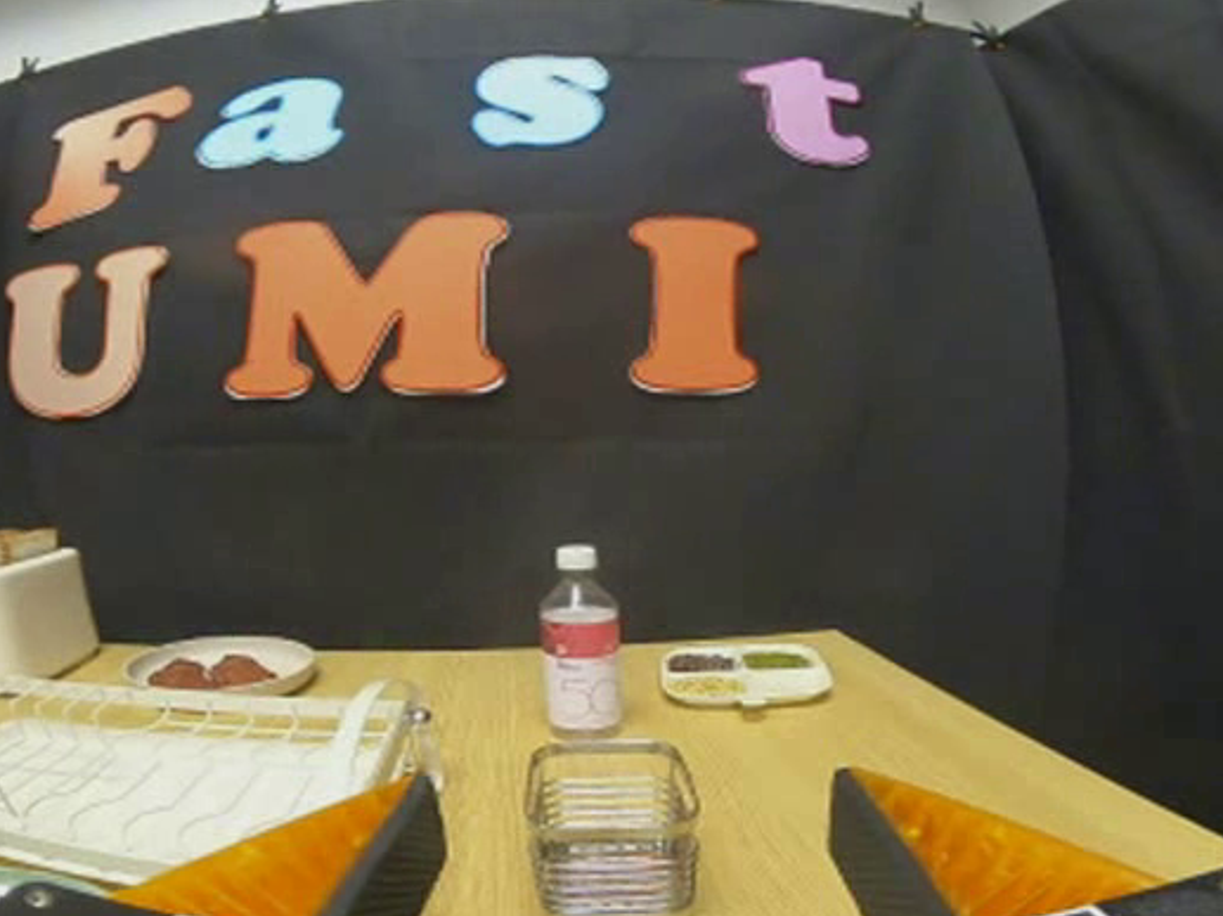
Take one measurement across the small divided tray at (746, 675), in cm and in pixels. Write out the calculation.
Physical size: about 16.4 cm
Edges: (658, 675), (831, 675)
Size in pixels = 831 - 658 = 173 px
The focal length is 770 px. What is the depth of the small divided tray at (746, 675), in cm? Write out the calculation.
Depth = focal length * physical size / size in pixels = 770 * 16.4 / 173 = 73.0 cm
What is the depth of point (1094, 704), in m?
0.86
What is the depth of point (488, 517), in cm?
89.2
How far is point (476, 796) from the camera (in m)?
0.49
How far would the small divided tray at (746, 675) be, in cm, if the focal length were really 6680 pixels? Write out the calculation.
Depth = focal length * physical size / size in pixels = 6680 * 16.4 / 173 = 633.2 cm
